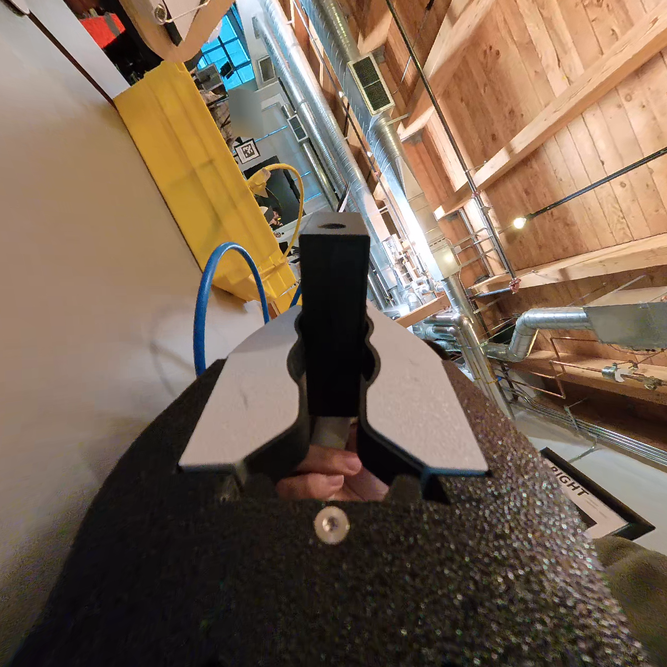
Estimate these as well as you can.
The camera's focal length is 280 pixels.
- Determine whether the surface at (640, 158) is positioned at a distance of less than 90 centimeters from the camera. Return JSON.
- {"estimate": false}
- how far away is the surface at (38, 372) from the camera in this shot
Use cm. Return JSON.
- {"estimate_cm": 10.3}
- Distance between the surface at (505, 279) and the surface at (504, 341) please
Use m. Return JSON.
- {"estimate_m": 1.061}
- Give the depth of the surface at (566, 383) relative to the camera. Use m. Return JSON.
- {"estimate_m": 3.559}
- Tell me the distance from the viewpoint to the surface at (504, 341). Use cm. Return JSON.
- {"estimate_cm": 412.7}
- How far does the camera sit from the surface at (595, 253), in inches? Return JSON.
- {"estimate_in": 101.8}
